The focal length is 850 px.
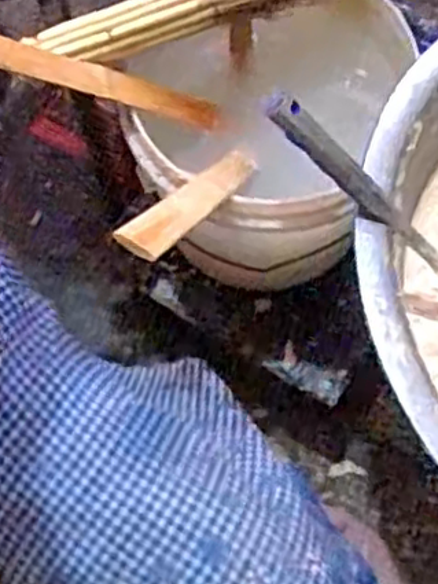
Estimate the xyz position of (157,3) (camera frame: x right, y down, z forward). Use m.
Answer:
(-0.052, -0.243, 0.686)

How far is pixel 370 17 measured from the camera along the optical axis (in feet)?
2.429

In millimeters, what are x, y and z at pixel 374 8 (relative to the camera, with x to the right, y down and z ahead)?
(139, -252, 735)

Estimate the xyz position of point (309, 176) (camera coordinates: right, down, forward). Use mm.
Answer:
(90, -116, 844)

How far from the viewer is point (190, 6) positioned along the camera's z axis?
0.693 m

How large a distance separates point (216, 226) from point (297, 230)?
66 millimetres

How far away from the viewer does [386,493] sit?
965 mm

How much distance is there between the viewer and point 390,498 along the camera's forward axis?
0.963m

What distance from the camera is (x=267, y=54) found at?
0.783m

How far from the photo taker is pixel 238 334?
2.955ft

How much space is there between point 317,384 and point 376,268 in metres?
0.257

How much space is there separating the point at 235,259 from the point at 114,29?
23.8 cm

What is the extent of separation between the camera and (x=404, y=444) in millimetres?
963

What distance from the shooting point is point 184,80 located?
80.6 centimetres

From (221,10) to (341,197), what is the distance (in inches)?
7.46

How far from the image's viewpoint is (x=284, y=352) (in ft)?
2.858
